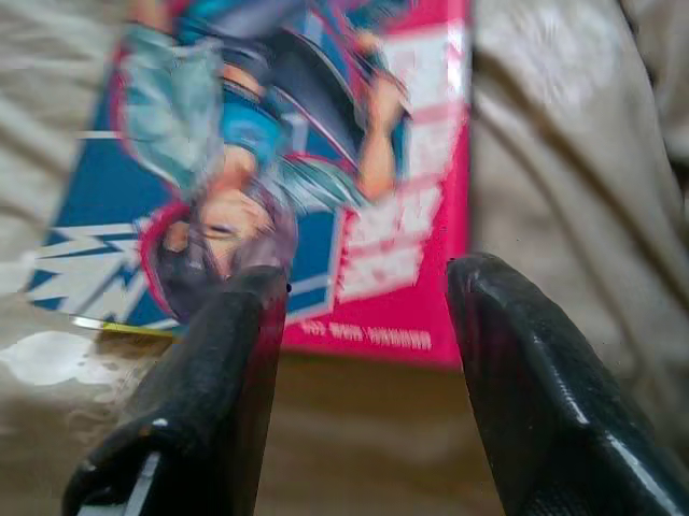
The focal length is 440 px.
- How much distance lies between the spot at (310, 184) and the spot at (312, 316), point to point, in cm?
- About 5.1 cm.
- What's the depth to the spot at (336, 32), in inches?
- About 7.2 in.
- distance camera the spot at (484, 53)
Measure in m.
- About 0.180 m.
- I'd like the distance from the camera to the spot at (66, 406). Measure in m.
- About 0.158 m.
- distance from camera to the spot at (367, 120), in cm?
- About 17.1 cm.
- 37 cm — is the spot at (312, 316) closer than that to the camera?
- Yes.
